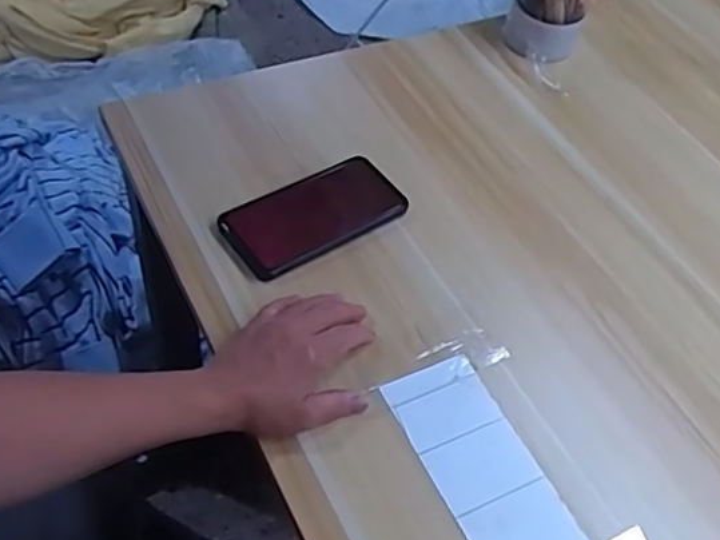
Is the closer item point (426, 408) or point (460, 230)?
point (426, 408)

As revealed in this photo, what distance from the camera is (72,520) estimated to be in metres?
0.586

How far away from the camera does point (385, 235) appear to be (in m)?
0.641

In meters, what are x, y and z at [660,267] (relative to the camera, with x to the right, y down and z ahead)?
(0.267, -0.002, 0.666)

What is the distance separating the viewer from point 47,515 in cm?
57.7

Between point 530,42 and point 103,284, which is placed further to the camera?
point 103,284

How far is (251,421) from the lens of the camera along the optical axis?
0.496 metres

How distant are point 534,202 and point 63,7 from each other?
139.0 cm

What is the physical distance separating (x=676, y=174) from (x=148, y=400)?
0.555 metres

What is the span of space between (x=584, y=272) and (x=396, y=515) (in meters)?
0.261

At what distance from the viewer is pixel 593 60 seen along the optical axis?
80.3 centimetres

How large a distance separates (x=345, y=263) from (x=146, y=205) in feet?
0.553

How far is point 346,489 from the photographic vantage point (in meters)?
0.497

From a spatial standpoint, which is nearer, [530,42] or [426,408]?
[426,408]

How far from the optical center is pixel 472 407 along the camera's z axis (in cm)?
55.1

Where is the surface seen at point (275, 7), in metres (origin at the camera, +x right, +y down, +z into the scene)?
(-0.235, -0.732, 2.077)

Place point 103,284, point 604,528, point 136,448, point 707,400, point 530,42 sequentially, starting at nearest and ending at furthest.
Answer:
point 136,448
point 604,528
point 707,400
point 530,42
point 103,284

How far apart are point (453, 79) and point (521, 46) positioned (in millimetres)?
103

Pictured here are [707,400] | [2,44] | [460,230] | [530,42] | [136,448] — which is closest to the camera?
[136,448]

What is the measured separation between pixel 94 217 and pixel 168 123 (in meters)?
0.511

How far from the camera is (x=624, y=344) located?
0.584 meters

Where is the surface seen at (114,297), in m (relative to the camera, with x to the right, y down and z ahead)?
(-0.366, 0.041, 1.099)

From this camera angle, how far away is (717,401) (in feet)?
1.858
